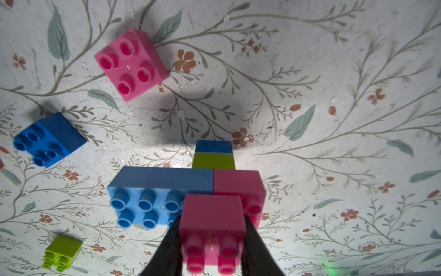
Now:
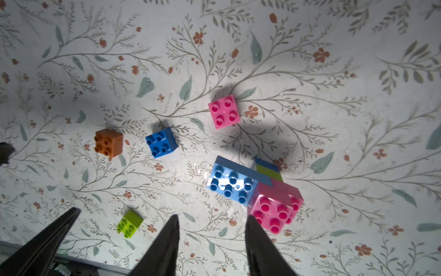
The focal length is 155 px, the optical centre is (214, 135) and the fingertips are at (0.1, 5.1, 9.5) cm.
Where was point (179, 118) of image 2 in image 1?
[69, 93]
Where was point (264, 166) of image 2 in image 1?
[209, 152]
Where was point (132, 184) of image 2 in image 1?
[45, 205]
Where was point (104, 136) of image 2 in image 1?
out of view
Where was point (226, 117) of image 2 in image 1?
[135, 76]
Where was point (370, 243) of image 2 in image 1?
[357, 207]
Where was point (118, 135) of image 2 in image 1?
out of view
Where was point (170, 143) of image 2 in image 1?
[69, 139]
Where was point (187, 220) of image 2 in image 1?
[140, 229]
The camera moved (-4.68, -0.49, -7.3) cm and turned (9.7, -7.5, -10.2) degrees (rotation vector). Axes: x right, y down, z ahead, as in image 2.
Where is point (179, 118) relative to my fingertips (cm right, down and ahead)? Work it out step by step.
In image 1: (69, 93)
Lens distortion: small
With the camera's turn undone = (69, 93) rotated by (-9.7, 7.5, 10.2) degrees = (114, 103)
Parallax in x = 114 - 179 = -65 px
Pixels from centre = 114 - 214 = -100 px
Depth = (focal length * move right - pixels from centre * move ahead) / parallax = (155 * (-4.68) - (-100) * (-7.3)) / (-65) = (-725.4 - 730) / (-65) = -1455.4 / (-65) = 22.4 cm
Right of the camera ~ -5.0 cm
Down from the camera ~ -2.3 cm
Offset = (right, down, depth) - fingertips = (-5.0, -2.3, 22.4) - (0.1, 5.1, 9.5) = (-5.1, -7.4, 12.9) cm
If I closed now, would that point be between the fingertips? no
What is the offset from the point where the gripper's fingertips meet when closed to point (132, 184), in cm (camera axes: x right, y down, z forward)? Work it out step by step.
In image 1: (45, 205)
Lens distortion: small
With the camera's turn undone = (45, 205) rotated by (-9.7, 7.5, 10.2) degrees = (63, 199)
Parallax in x = 63 - 132 = -69 px
Pixels from centre = 63 - 214 = -151 px
Depth = (focal length * move right - pixels from centre * move ahead) / parallax = (155 * (-4.68) - (-151) * (-7.3)) / (-69) = (-725.4 - 1102.3) / (-69) = -1827.7 / (-69) = 26.5 cm
Right of the camera ~ -14.0 cm
Down from the camera ~ 7.9 cm
Offset = (right, down, depth) - fingertips = (-14.0, 7.9, 26.5) - (0.1, 5.1, 9.5) = (-14.1, 2.8, 17.0) cm
If I closed now, would that point be between the fingertips? no
